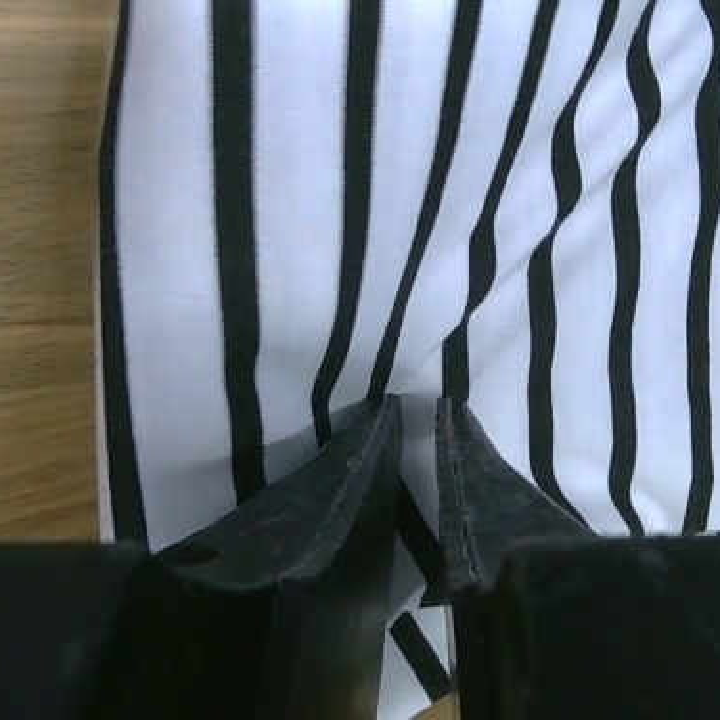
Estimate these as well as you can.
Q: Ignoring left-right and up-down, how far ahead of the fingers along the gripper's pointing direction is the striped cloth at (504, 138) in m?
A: 0.041
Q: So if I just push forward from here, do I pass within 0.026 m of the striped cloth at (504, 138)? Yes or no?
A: No.
